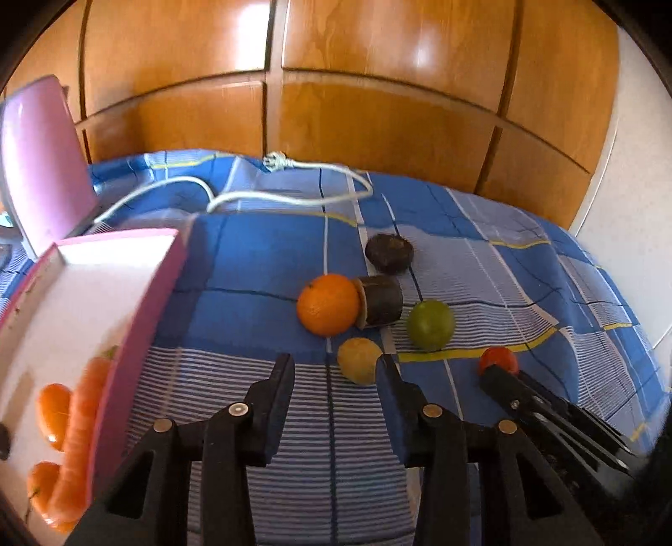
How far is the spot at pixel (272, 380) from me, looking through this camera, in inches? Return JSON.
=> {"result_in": 3.7}
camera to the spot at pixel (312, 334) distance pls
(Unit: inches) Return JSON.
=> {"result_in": 6.4}
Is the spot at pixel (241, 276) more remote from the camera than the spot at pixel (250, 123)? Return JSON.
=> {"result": false}
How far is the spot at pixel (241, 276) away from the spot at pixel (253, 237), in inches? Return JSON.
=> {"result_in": 1.8}
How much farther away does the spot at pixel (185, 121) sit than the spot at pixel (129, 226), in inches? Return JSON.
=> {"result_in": 2.8}
